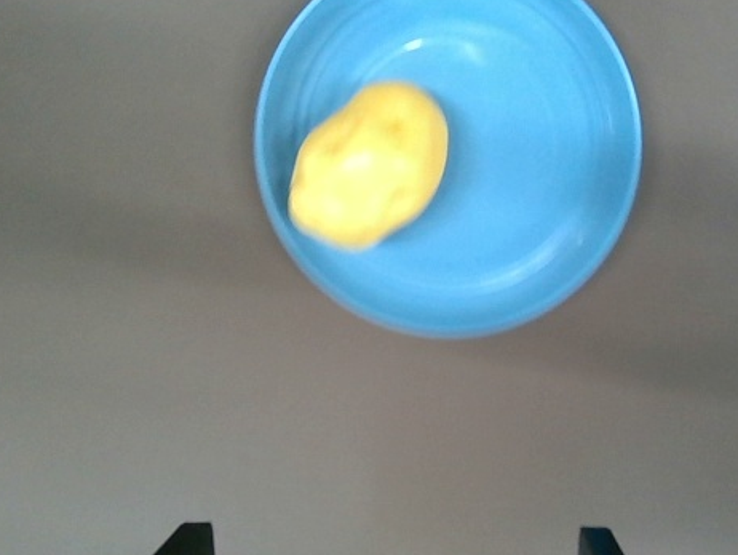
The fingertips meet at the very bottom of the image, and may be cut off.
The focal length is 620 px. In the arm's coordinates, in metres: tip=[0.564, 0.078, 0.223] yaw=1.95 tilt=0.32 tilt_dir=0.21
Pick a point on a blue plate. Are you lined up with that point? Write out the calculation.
Blue plate: pixel (523, 67)
Spot straight below the gripper: (439, 262)
Gap right in the image: about 0.043 m
Gap up in the image: about 0.106 m
Image right, in the arm's axes = (cos(yaw), sin(yaw)) = (cos(1.95), sin(1.95)) = (-0.370, 0.929)
Image up, in the arm's axes = (-sin(yaw), cos(yaw)) = (-0.929, -0.370)
Move = gap right * image right + gap up * image up = 0.043 * (-0.370, 0.929) + 0.106 * (-0.929, -0.370) = (-0.114, 0.001) m
Target = tip + move = (0.564, 0.078) + (-0.114, 0.001) = (0.450, 0.079) m
Distance to move = sqrt((-0.114)^2 + 0.001^2) = 0.114 m
Lined up (within 0.02 m)? 0.114 >= 0.02, so no
